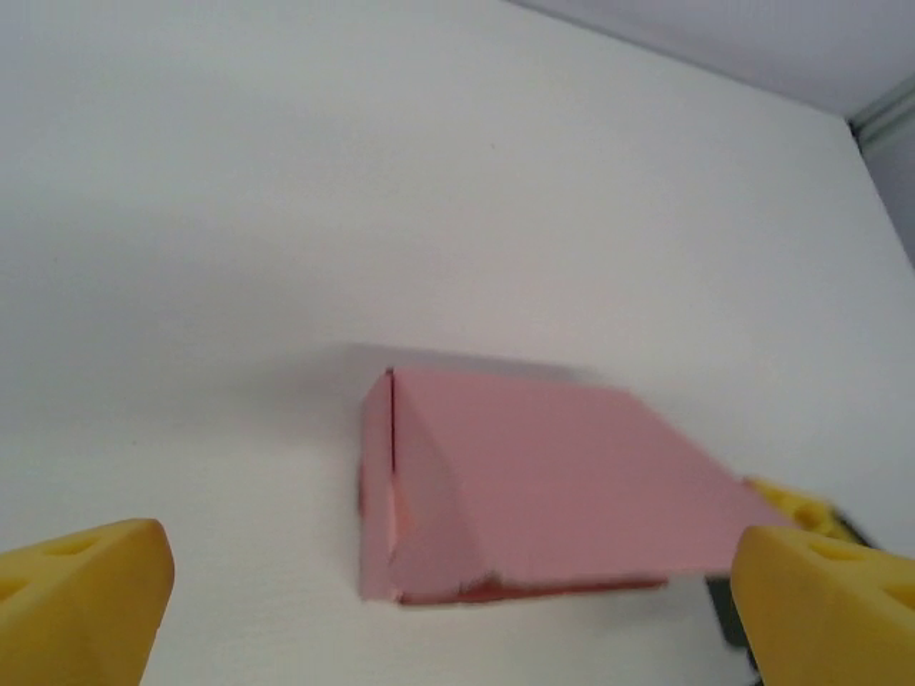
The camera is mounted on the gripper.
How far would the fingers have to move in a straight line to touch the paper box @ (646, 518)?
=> approximately 0.136 meters
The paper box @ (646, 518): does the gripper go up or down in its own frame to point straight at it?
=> down
